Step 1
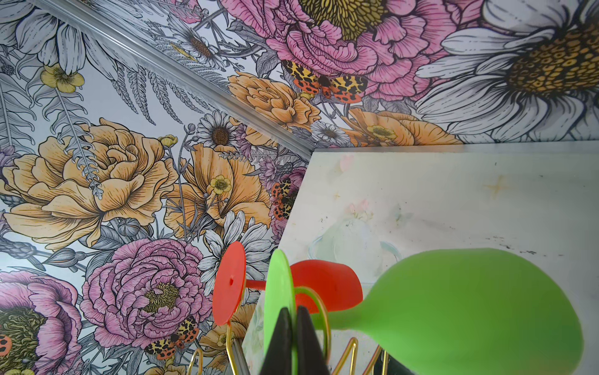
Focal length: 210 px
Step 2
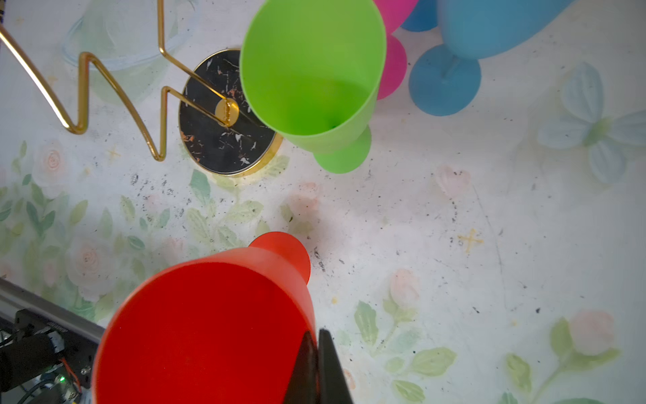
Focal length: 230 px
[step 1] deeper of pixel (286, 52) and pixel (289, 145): pixel (289, 145)
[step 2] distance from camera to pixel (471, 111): 0.254 m
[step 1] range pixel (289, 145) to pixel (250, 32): 0.438 m
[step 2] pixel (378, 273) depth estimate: 0.280 m
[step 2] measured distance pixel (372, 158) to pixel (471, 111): 0.117 m
